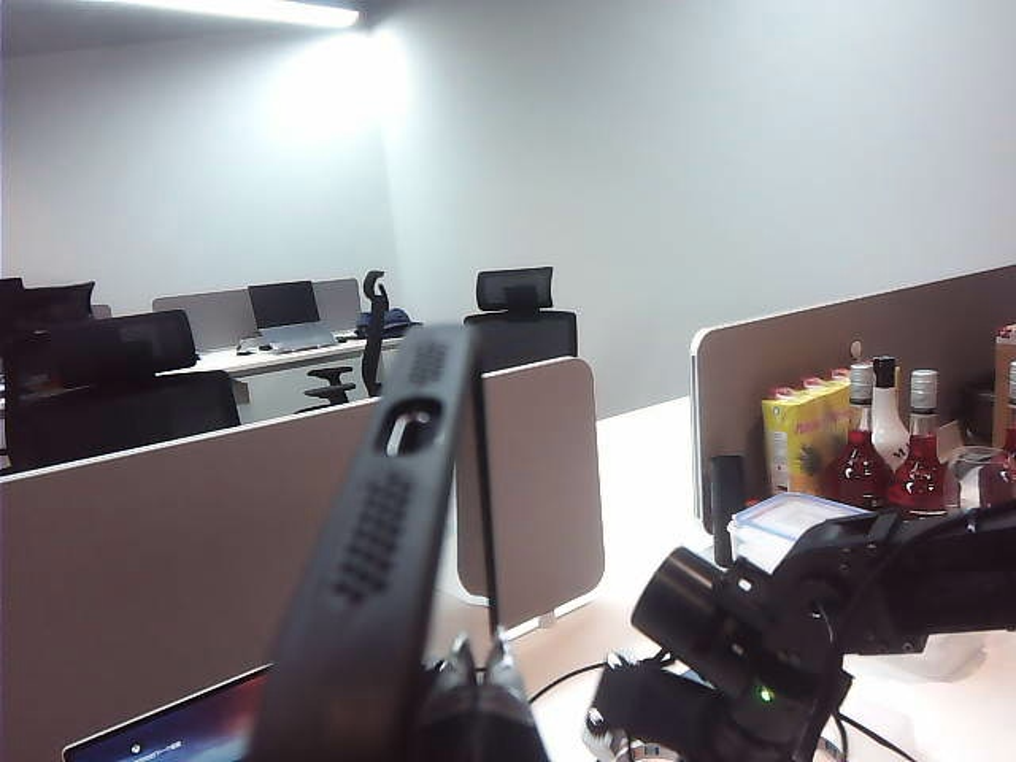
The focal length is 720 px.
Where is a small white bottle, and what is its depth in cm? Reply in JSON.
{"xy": [891, 437], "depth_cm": 105.6}
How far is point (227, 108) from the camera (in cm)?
447.8
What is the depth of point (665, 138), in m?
2.891
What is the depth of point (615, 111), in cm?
309.0
